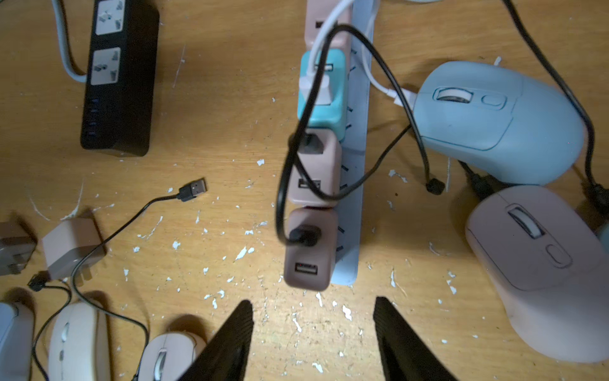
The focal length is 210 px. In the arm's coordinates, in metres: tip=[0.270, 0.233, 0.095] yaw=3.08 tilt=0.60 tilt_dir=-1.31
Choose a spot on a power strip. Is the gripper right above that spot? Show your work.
Power strip: at (349, 264)
Going straight down, the gripper lands at: (316, 295)
Gap right in the picture ≈ 0.016 m
Gap up in the picture ≈ 0.007 m
Picture right, in the arm's axes = (cos(yaw), sin(yaw)) = (cos(3.08), sin(3.08)) = (-0.998, 0.062)
Picture up, in the arm's axes = (-sin(yaw), cos(yaw)) = (-0.062, -0.998)
Move = gap right × picture right + gap up × picture up = 0.016 × (-0.998, 0.062) + 0.007 × (-0.062, -0.998) = (-0.016, -0.006) m
Goal = tip + move = (0.270, 0.233) + (-0.016, -0.006) = (0.254, 0.227) m
Distance to move = √((-0.016)² + (-0.006)²) = 0.017 m
Lined up (within 0.02 m)? 0.017 < 0.02, so yes
